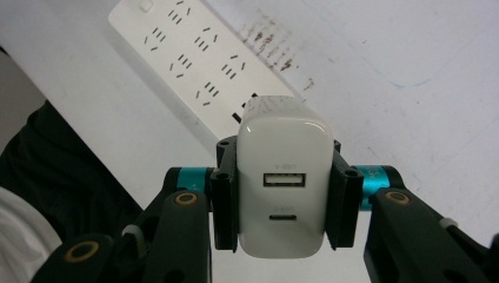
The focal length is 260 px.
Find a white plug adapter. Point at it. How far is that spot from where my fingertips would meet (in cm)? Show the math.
Where the fingertips would meet: pixel (269, 156), depth ≈ 11.2 cm
White plug adapter: pixel (285, 138), depth ≈ 8.4 cm
Forward = object depth - fingertip depth = 8.4 - 11.2 = -2.8 cm
Right of the fingertips ≈ 0.3 cm
Down from the fingertips ≈ -0.7 cm
Distance = √(forward² + right² + down²) = √((-2.8)² + 0.3² + (-0.7)²) = 2.9 cm
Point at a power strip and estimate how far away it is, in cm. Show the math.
Pixel: (197, 54)
Opposite edges: (168, 84), (227, 28)
Size in pixels = √((227 - 168)² + (84 - 28)²) = 81 px
Actual size ≈ 8.4 cm
Depth = focal length × actual size / size in pixels = 260 × 8.4 / 81 = 27.0 cm
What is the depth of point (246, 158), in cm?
8.6
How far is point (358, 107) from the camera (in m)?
0.271
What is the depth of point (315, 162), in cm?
8.6
